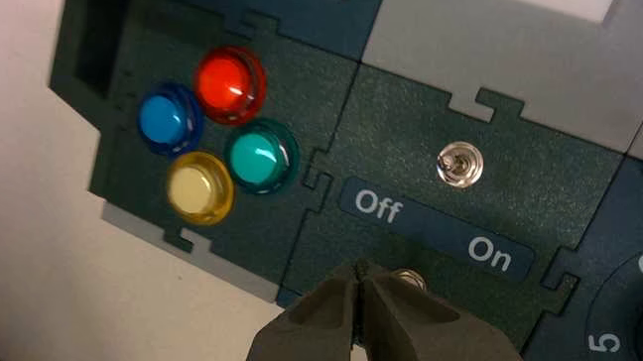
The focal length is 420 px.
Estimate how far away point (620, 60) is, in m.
0.140
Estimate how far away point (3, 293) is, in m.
0.358
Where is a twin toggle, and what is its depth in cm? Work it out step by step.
Position in the image: (459, 165)
Edges: (437, 165), (483, 165)
Size in pixels = 483 - 437 = 46 px
Actual size ≈ 1.7 cm
Depth = focal length * actual size / size in pixels = 420 * 1.7 / 46 = 15.5 cm
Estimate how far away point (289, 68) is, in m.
0.171
